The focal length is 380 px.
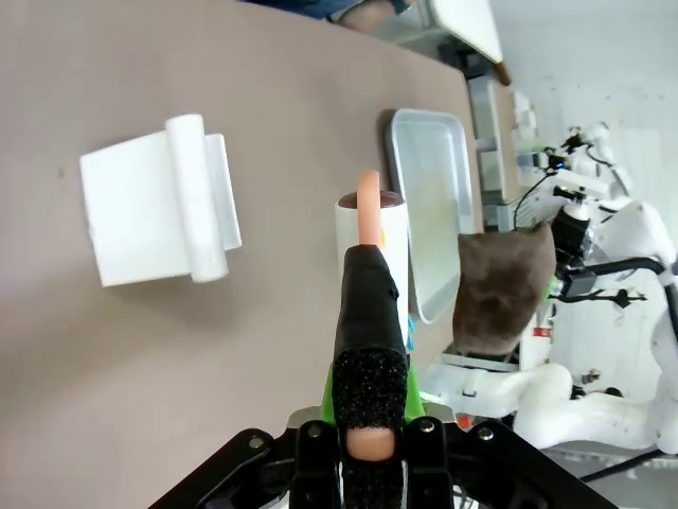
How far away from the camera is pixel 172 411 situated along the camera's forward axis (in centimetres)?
31.2

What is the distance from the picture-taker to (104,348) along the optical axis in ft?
0.871

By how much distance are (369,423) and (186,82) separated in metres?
0.336

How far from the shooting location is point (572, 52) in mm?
2518

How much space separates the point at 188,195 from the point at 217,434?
24.8cm

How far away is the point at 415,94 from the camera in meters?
0.654

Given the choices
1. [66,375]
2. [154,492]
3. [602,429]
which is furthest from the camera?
[602,429]

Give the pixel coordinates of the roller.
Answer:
(373, 227)

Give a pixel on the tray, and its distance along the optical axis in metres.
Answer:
(429, 203), 0.686 metres

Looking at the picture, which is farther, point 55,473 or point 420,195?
point 420,195

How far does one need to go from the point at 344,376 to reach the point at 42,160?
0.900 feet

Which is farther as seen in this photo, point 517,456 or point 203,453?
point 203,453

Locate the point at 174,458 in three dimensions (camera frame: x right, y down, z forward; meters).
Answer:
(-0.157, 0.188, 0.310)

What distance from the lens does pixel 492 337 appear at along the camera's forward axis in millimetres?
429

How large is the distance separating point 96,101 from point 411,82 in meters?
0.550

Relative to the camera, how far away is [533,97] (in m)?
2.906

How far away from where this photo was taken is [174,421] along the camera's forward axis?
12.32 inches

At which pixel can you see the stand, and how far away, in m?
[159,212], 0.250 m

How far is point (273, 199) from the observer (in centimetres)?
40.6

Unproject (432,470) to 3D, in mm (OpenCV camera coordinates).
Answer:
(25, 55, 89)
